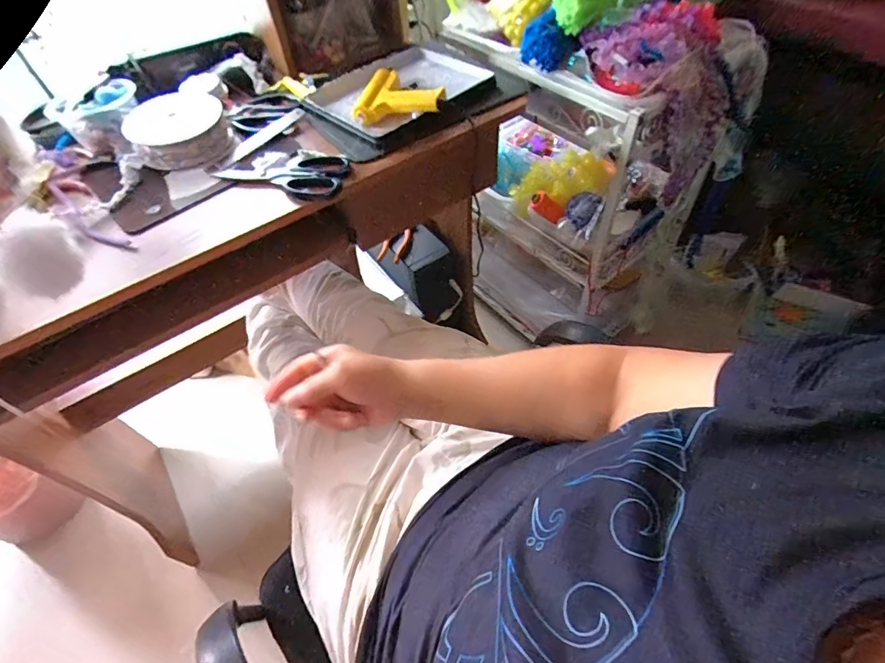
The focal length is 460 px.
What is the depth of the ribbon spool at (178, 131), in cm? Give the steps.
Edges: (121, 129), (231, 130)
Physical size ≈ 14.9 cm
Apparent size = √((231 - 121)² + (130 - 129)²) = 110 px
Depth = focal length × physical size / apparent size = 460 × 14.9 / 110 = 62.3 cm
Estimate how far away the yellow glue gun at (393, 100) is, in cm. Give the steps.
Edges: (352, 108), (445, 89)
Physical size ≈ 13.8 cm
Apparent size = √((445 - 352)² + (108 - 89)²) = 95 px
Depth = focal length × physical size / apparent size = 460 × 13.8 / 95 = 66.8 cm
